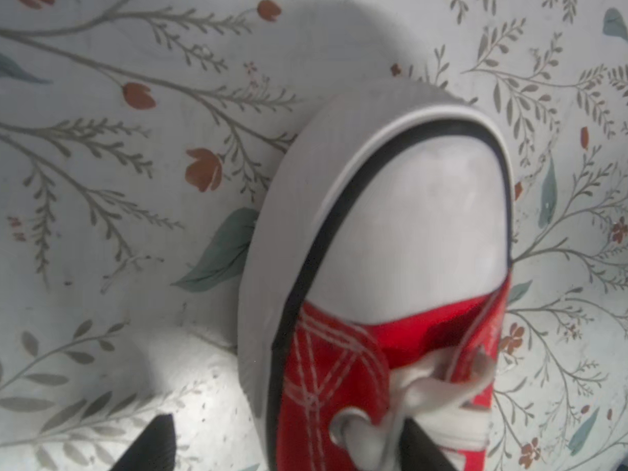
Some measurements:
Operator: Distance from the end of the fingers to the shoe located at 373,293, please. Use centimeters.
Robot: 4.8
